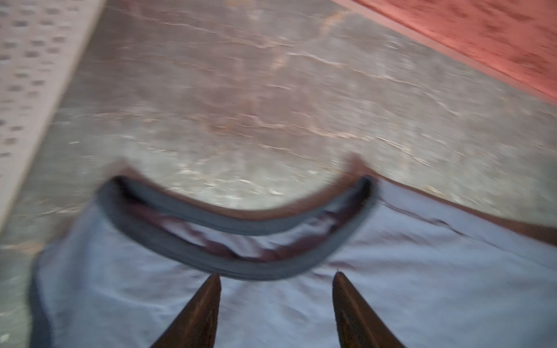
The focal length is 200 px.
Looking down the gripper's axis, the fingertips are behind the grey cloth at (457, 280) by 3.3 in.
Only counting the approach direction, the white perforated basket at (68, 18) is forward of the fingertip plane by 5.6 in.
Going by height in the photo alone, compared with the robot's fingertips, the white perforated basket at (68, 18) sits higher.
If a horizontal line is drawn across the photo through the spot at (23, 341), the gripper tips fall above it.
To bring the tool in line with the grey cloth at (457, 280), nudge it right.
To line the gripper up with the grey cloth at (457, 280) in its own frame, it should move 8.1 in to the right and 4.5 in down.
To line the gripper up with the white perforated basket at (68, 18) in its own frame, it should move 7.1 in to the left and 4.8 in up.
